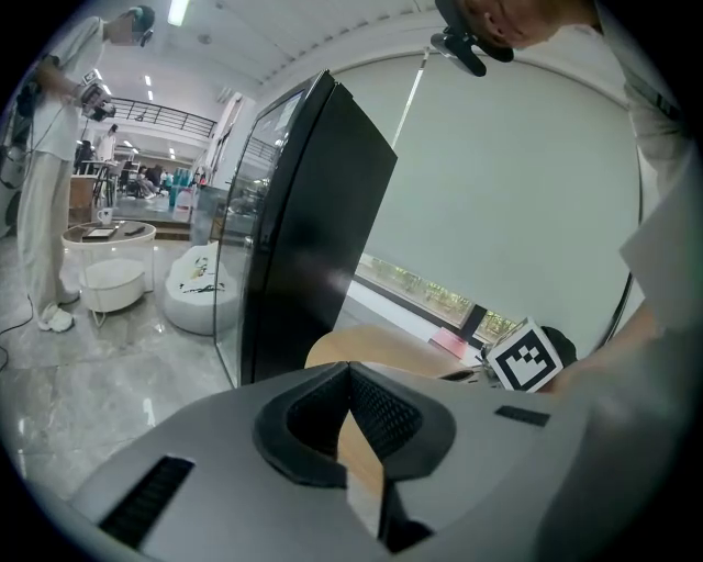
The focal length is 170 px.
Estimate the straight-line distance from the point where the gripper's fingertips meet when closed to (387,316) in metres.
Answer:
0.77

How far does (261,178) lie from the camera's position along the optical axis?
30.9 centimetres

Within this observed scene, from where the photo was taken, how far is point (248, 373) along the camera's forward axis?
1.432 ft

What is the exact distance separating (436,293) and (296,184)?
1018 millimetres

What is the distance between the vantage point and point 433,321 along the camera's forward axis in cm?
96.1

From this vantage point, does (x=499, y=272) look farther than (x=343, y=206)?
Yes

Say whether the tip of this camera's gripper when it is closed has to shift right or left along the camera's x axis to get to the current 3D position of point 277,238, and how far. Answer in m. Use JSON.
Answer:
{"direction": "left", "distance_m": 0.161}

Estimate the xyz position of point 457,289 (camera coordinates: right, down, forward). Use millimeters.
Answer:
(574, 33, 783)

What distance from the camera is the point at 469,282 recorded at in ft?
2.46

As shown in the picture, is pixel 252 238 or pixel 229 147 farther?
pixel 229 147

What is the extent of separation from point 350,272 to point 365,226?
17.3cm

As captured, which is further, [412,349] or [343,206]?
[412,349]

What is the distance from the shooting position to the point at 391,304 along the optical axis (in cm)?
104.0

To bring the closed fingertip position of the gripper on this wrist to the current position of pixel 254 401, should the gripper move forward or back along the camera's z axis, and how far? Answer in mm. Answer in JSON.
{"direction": "back", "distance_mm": 52}

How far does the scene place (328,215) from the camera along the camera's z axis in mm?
411

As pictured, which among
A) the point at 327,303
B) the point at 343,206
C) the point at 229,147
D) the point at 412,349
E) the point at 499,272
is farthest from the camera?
the point at 229,147

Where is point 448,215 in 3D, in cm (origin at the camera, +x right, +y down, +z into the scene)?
(53.4, -36.0, 77.2)

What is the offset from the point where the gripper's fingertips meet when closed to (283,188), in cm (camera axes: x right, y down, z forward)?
(-13.8, -24.5, 18.7)

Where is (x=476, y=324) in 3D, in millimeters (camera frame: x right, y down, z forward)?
(704, 228, 772)

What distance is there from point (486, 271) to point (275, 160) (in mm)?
963

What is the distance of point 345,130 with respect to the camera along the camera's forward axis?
31.5cm

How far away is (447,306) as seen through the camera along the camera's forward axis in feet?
3.20

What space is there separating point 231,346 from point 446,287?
994 millimetres

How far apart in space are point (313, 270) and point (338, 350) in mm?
226

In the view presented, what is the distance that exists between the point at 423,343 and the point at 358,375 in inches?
22.33

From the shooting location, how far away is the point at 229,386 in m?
0.55

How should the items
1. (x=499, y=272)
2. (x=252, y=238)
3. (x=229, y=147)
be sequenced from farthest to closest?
(x=229, y=147), (x=499, y=272), (x=252, y=238)
